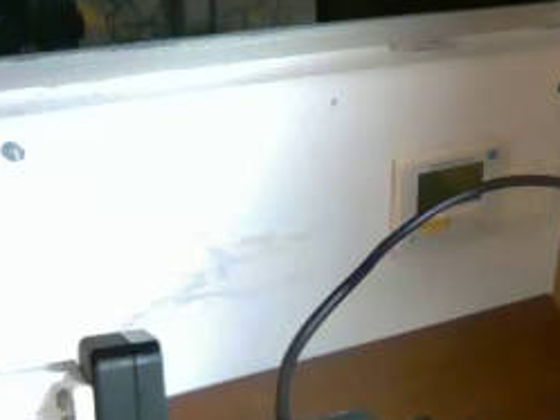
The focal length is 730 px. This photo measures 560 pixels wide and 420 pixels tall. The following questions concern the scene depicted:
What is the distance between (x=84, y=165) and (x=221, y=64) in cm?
14.6

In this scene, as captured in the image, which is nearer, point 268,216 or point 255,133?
point 255,133

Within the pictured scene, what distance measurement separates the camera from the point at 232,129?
69.4cm

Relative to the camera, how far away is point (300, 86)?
2.249 feet

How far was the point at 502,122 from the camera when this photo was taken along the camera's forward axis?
0.77 metres

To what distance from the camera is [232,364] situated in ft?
2.83

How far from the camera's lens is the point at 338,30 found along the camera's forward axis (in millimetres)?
716

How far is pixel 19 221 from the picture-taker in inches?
27.43

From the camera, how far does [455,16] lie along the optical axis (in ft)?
2.42

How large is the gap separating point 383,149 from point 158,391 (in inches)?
20.17

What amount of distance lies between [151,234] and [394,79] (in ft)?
0.90

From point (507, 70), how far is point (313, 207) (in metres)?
0.25

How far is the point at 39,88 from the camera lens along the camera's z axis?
25.40 inches

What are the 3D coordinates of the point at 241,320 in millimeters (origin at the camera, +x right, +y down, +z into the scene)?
(-36, 119, 828)

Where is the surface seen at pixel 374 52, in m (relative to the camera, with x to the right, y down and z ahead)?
(0.093, -0.154, 0.708)

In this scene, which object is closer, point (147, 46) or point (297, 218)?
point (147, 46)

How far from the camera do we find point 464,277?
2.908 feet

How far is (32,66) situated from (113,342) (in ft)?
1.43

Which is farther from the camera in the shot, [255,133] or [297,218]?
[297,218]

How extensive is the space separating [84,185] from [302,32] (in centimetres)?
24.1

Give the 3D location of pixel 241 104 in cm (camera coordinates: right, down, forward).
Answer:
(-3.1, -9.6, 68.3)
